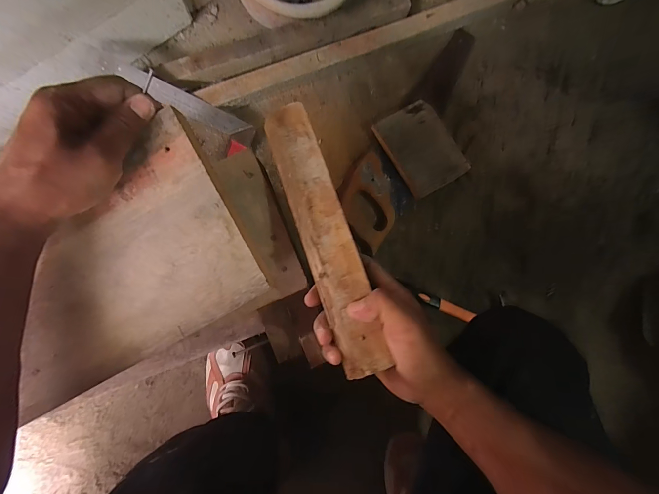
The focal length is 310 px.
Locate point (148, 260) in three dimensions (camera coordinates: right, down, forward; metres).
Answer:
(-0.151, 0.011, 0.263)

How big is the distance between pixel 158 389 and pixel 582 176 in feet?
2.853

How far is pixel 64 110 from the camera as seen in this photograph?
0.712 ft

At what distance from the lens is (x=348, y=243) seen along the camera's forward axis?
30.7 centimetres

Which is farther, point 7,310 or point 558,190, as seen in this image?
point 558,190

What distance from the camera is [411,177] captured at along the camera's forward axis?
0.619 meters

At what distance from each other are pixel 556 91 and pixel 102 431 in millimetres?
1061

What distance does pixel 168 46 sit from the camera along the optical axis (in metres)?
0.659

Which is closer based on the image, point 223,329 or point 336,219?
point 336,219

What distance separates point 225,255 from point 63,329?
157 millimetres

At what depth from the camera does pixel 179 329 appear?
0.875ft

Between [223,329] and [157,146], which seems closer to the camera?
[157,146]

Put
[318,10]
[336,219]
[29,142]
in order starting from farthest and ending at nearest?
[318,10]
[336,219]
[29,142]

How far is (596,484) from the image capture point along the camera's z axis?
0.811ft

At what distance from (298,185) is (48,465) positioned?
702 mm

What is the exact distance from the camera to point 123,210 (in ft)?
0.871

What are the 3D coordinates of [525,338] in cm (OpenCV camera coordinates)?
(21.7, 10.1, 34.7)

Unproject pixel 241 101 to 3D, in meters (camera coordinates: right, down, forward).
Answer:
(-0.176, -0.291, 0.630)

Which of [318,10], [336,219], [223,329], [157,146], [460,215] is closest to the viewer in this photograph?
[157,146]

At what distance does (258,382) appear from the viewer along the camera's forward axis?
21.10 inches

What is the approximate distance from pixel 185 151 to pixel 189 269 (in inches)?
3.89

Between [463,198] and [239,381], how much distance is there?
0.546 m

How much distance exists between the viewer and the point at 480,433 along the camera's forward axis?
27.3 centimetres
